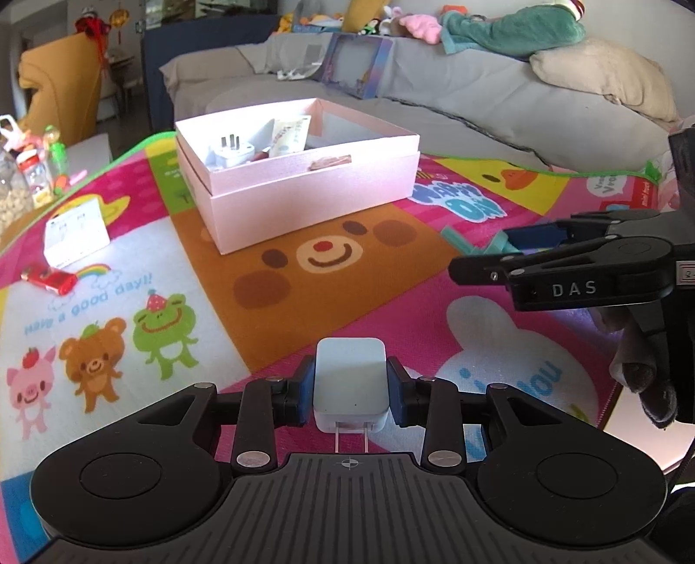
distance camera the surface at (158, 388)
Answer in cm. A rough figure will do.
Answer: It's roughly 15 cm from the lens.
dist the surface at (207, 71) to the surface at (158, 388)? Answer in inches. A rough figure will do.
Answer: Roughly 81 in.
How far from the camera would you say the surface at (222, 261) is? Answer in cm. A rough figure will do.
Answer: About 23 cm.
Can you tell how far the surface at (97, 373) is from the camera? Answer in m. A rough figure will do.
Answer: Maybe 0.15 m.
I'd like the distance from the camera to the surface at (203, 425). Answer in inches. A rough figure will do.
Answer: Roughly 3 in.
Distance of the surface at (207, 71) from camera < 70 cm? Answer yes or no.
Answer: No
